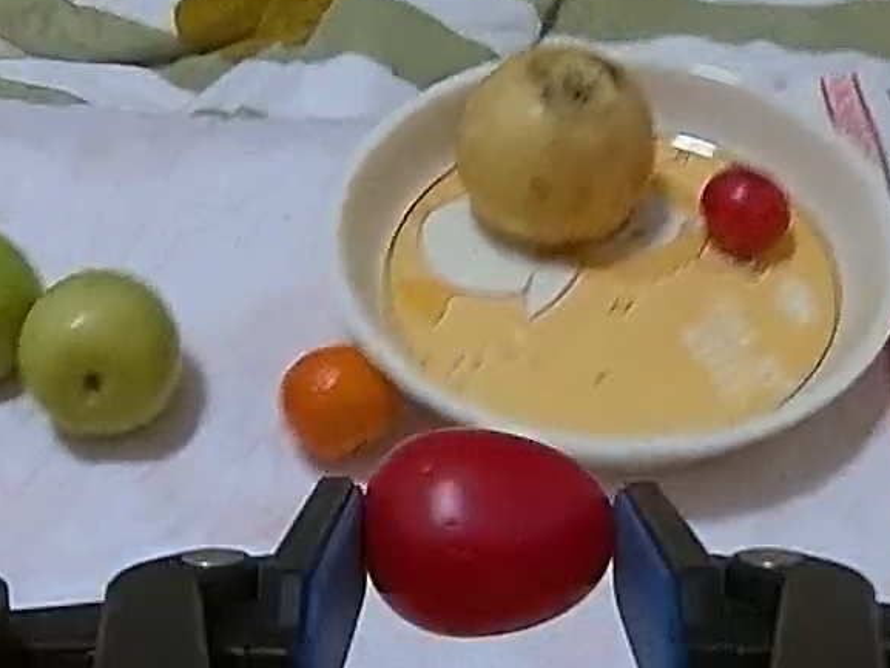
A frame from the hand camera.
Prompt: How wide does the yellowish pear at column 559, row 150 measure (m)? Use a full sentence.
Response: Measured across, the yellowish pear at column 559, row 150 comes to 0.073 m.

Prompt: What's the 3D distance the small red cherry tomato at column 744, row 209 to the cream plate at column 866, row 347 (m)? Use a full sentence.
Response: Going straight from the small red cherry tomato at column 744, row 209 to the cream plate at column 866, row 347 covers 0.081 m.

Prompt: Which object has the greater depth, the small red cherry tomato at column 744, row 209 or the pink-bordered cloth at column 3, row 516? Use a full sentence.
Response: Of the small red cherry tomato at column 744, row 209 and the pink-bordered cloth at column 3, row 516, the more distant from the viewpoint is the small red cherry tomato.

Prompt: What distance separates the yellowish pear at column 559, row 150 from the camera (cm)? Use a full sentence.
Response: The camera sees the yellowish pear at column 559, row 150 at a depth of 38.9 cm.

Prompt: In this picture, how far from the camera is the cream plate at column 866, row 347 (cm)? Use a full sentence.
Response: The estimated depth of the cream plate at column 866, row 347 from the camera is 34.5 cm.

